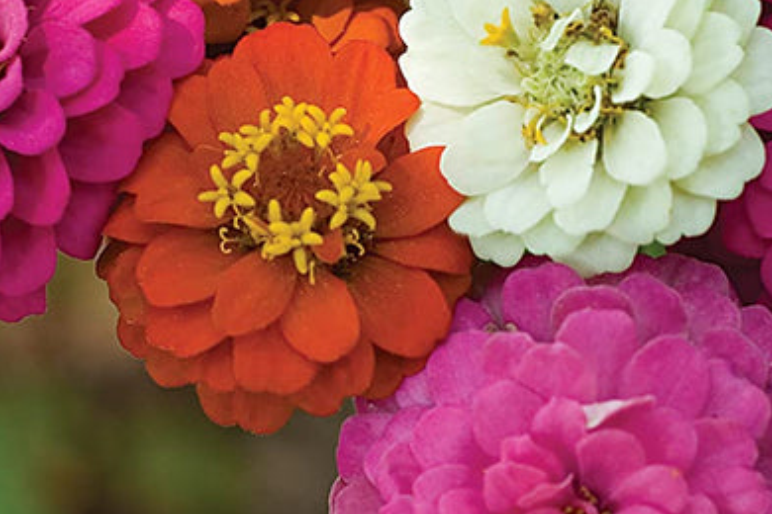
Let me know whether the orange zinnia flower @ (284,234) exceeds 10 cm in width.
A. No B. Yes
A.
